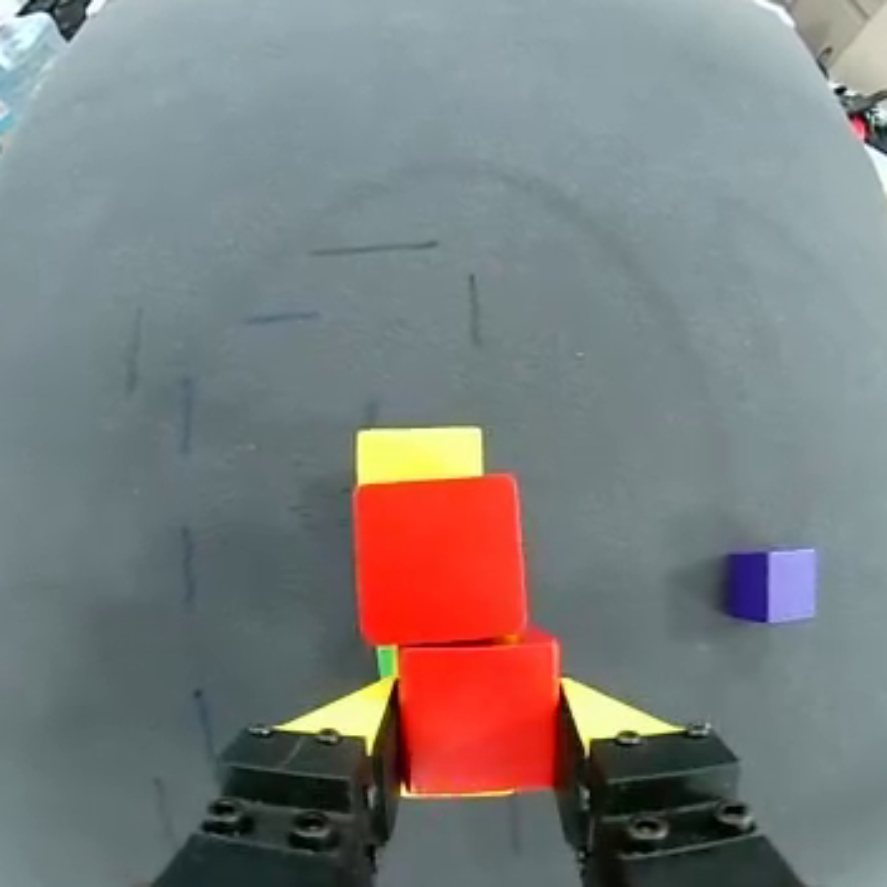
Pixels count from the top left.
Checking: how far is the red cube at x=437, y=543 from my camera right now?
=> Estimated at 0.095 meters.
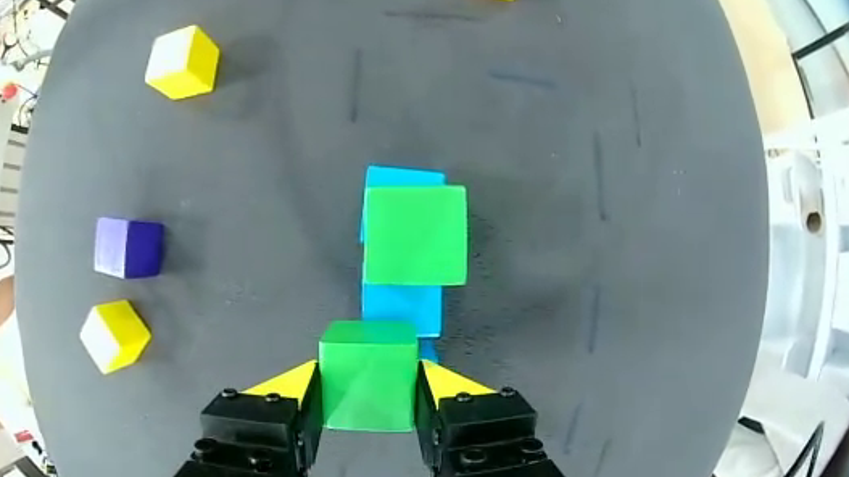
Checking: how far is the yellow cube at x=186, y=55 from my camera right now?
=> Estimated at 0.134 meters.
